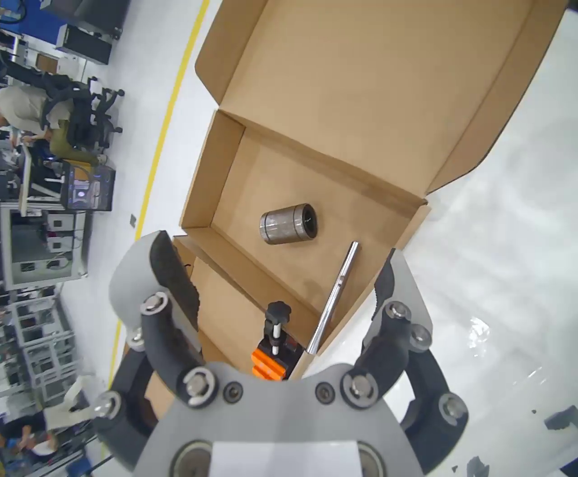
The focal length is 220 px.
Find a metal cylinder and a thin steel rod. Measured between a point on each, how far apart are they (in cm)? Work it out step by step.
Metal cylinder: pixel (288, 223), depth ~ 28.4 cm
Thin steel rod: pixel (333, 295), depth ~ 27.7 cm
Gap across the image ~ 10.9 cm
Depth gap = 28.4 - 27.7 = 0.7 cm
Total distance = sqrt(gap across the image**2 + depth gap**2) = sqrt(10.9**2 + 0.7**2) = 10.9 cm
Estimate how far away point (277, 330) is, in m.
0.28
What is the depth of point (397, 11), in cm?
19.9
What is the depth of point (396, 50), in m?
0.20
